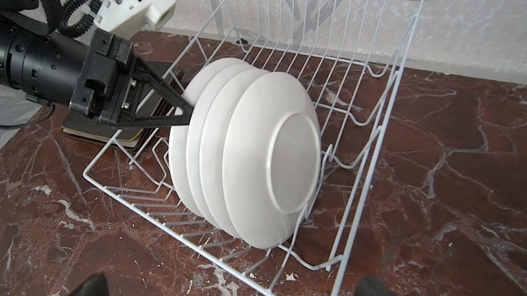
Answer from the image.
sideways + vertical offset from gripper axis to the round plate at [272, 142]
4.9 centimetres to the right, then 2.9 centimetres down.
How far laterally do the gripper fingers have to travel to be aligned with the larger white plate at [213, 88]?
1.3 centimetres to the left.
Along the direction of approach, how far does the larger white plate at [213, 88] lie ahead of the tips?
About 20.8 centimetres.
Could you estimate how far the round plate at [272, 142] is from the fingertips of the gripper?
About 17.8 centimetres.
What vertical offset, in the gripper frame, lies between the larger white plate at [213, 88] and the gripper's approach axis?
1.3 centimetres up.
